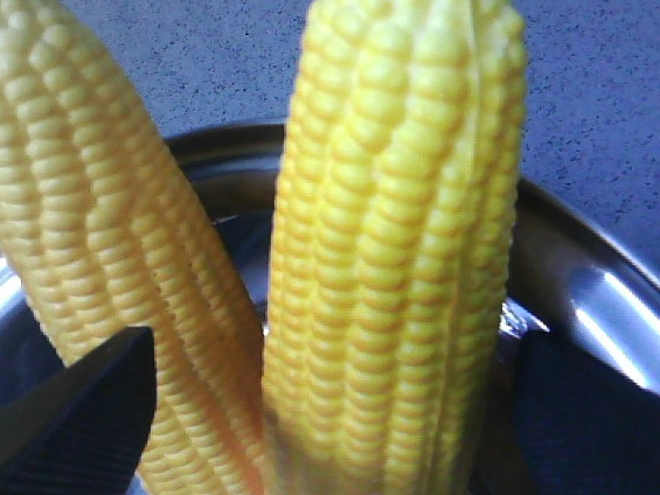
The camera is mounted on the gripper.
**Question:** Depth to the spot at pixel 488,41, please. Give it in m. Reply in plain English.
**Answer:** The camera sees the spot at pixel 488,41 at a depth of 0.08 m.

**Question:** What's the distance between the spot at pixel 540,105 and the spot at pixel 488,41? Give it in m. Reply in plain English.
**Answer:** The spot at pixel 540,105 and the spot at pixel 488,41 are 0.24 m apart.

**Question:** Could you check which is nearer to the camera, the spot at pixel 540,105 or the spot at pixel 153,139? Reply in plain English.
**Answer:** Between the spot at pixel 540,105 and the spot at pixel 153,139, the one closer to the camera is the spot at pixel 153,139.

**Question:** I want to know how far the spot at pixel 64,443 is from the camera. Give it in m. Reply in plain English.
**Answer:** The range from the camera to the spot at pixel 64,443 is 0.08 m.

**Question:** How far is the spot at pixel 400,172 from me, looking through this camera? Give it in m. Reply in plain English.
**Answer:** The distance from the camera to the spot at pixel 400,172 is 0.09 m.

